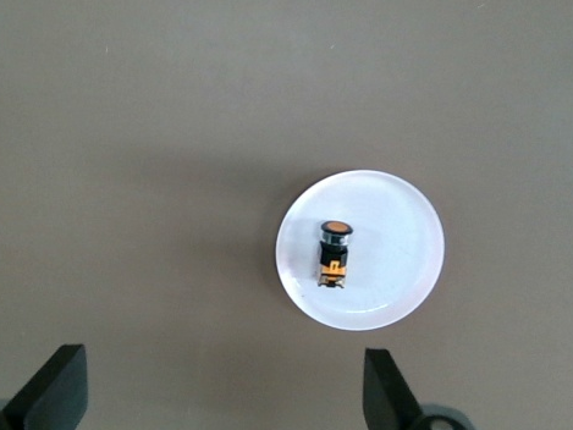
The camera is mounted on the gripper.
distance camera point <418, 299>
Approximately 21.8 inches.
Distance of point <501, 43> from the lens?
Its depth is about 19.8 inches.
Taking depth into account, what's the distance between point <132, 253> and point <263, 346>?
They're about 7.4 inches apart.
Can you tell how far point <263, 346> is from the camera?
About 22.4 inches from the camera.
How far away does point <1, 61> sit from the point where this was shot?
Estimated at 19.1 inches.
Could you work out the distance between point <501, 43> and point <475, 204>?
Somewhere around 6.9 inches.
